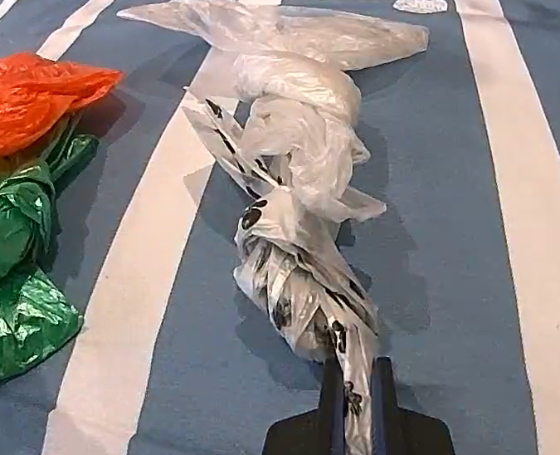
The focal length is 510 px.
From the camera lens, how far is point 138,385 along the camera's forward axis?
5.32 inches

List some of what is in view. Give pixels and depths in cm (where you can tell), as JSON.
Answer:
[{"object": "clear plastic bag", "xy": [277, 44]}, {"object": "green bag", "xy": [7, 276], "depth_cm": 15.2}, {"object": "crumpled orange bag", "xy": [19, 102], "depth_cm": 18.5}, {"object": "desk", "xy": [534, 177], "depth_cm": 16.9}]

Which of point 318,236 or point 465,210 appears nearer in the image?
point 318,236

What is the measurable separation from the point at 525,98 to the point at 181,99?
0.505 feet

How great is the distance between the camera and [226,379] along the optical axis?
0.133 m

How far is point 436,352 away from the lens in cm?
13.0

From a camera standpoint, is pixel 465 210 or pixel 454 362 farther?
pixel 465 210

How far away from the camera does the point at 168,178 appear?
0.191m

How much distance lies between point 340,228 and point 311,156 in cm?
3.2

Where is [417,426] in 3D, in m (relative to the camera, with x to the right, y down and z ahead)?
(0.025, 0.038, 0.089)

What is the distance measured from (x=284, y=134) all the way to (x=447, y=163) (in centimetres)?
6.6

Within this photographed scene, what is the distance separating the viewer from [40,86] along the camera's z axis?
20.0 cm

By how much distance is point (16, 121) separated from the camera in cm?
17.4

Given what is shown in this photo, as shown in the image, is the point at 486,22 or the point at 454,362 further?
the point at 486,22

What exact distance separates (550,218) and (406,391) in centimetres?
8.0

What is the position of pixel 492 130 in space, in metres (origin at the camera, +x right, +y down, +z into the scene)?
(0.083, -0.039, 0.188)

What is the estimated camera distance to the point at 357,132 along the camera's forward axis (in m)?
0.195

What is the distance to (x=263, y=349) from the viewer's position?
0.138m
